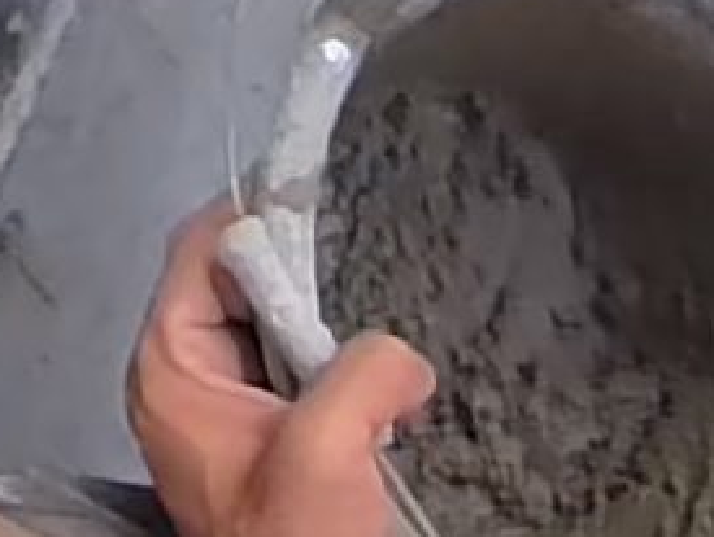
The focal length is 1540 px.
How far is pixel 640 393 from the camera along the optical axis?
0.680 meters

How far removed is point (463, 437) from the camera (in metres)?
0.666

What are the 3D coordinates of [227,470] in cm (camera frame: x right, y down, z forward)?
(-3.6, 5.6, 43.1)

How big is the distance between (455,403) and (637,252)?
113 mm

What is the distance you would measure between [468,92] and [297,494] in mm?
303

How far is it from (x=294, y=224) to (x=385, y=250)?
0.697ft

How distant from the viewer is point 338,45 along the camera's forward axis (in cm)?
46.9

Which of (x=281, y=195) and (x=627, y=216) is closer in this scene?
(x=281, y=195)

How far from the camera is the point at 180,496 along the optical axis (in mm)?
438

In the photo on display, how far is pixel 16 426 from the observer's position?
2.484 ft

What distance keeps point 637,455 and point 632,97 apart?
0.155m

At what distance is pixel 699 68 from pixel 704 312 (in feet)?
0.392

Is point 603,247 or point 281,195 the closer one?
point 281,195

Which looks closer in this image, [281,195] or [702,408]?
[281,195]

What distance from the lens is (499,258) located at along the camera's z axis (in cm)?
70.1

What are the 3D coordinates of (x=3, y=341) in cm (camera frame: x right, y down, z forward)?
(-16.5, 3.4, 74.1)

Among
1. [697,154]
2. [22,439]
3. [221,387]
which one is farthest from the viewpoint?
[22,439]

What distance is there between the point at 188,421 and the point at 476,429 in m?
0.251

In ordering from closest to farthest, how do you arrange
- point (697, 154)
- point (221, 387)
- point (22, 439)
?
1. point (221, 387)
2. point (697, 154)
3. point (22, 439)

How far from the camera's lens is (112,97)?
0.762 meters

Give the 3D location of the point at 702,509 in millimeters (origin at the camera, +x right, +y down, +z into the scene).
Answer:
(140, 98, 614)

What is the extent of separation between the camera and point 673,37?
1.990 ft

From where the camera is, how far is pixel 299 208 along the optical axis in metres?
0.459
